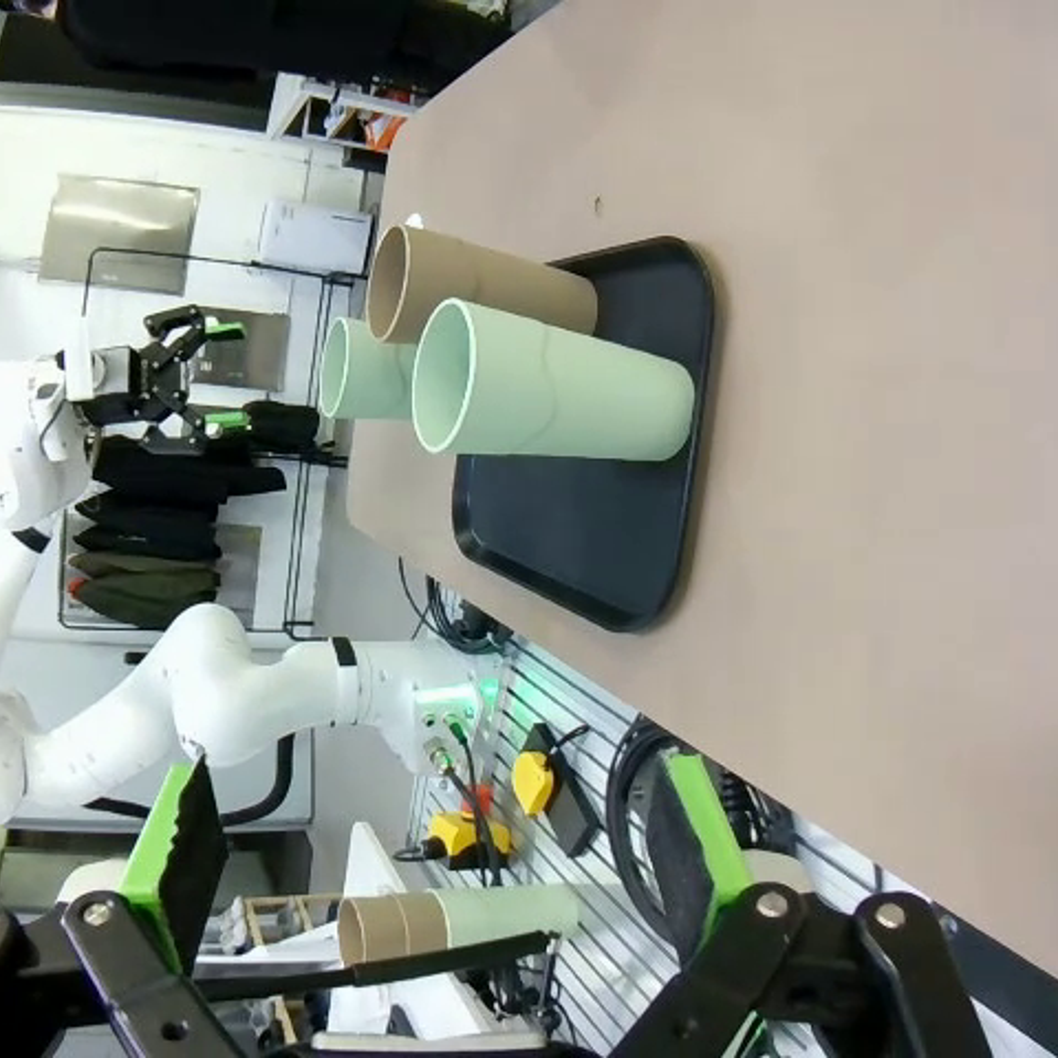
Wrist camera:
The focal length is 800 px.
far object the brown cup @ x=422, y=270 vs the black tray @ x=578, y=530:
black tray
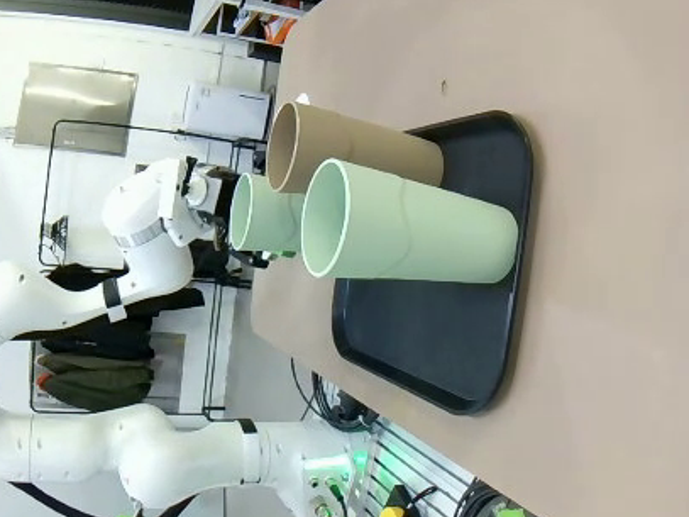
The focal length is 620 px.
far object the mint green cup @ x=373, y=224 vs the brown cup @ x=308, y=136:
brown cup
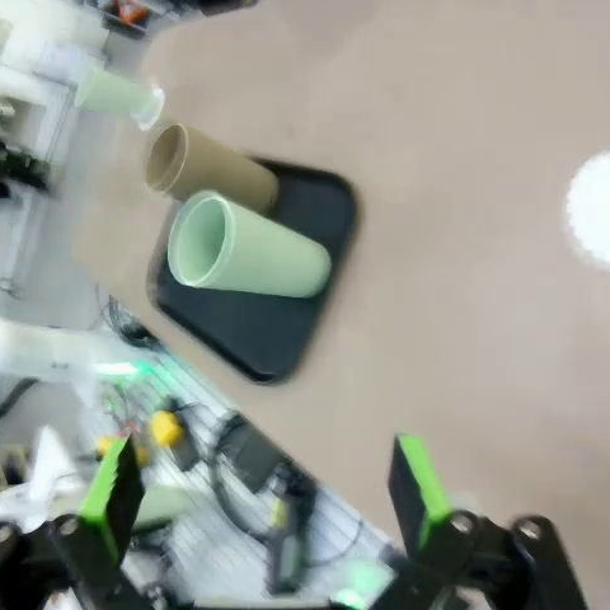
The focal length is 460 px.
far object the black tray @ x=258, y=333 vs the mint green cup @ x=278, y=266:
black tray
